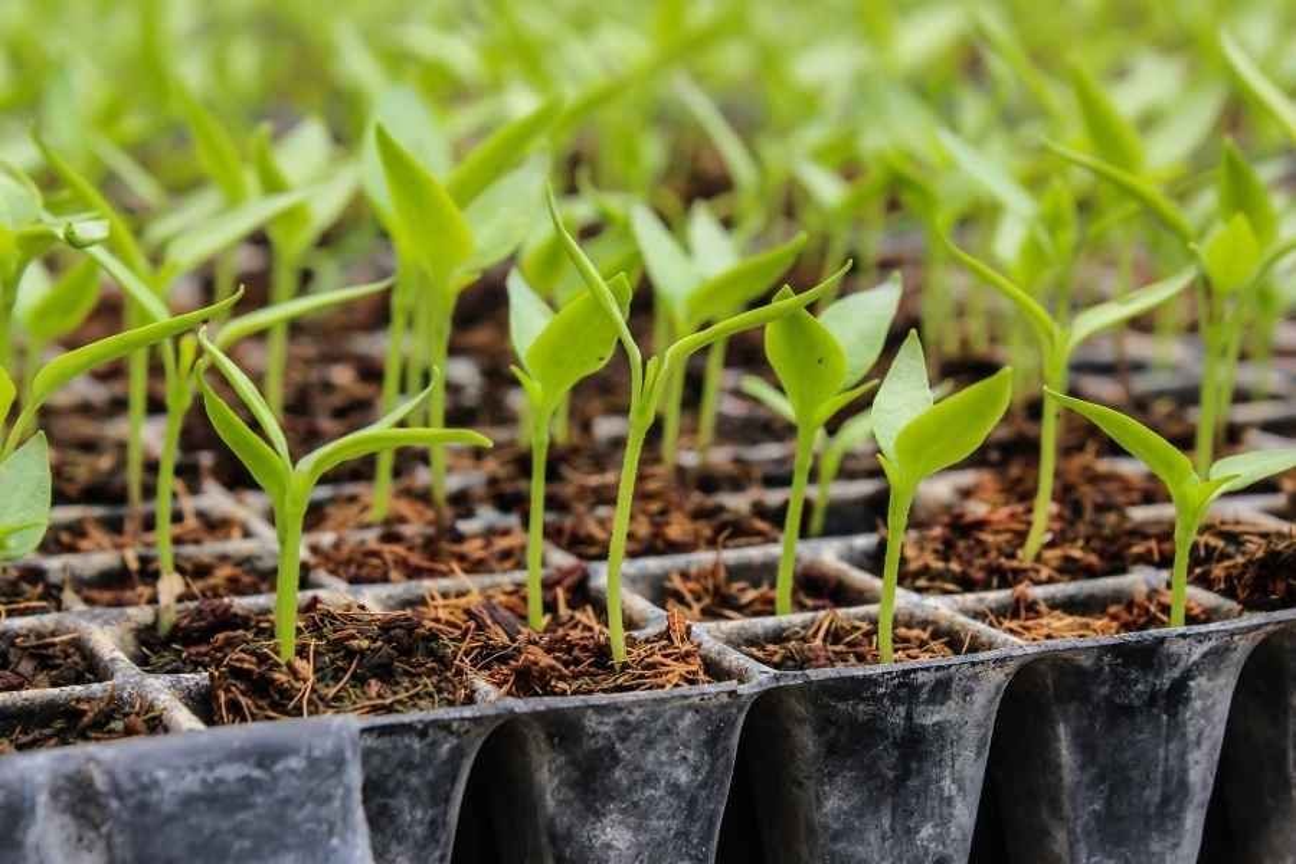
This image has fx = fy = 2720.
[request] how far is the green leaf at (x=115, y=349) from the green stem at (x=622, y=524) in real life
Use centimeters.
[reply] 7.2 centimetres
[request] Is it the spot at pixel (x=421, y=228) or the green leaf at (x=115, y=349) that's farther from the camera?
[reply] the spot at pixel (x=421, y=228)
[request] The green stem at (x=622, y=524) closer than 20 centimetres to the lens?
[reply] nope
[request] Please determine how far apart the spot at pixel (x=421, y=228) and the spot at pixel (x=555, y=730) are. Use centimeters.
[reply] 9.3 centimetres
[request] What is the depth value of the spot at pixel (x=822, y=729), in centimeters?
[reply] 37.0 centimetres
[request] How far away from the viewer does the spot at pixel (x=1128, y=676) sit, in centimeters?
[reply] 38.5 centimetres
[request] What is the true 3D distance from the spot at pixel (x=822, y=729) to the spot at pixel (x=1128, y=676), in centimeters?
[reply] 4.7 centimetres
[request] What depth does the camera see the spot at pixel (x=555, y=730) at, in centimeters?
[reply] 35.6 centimetres
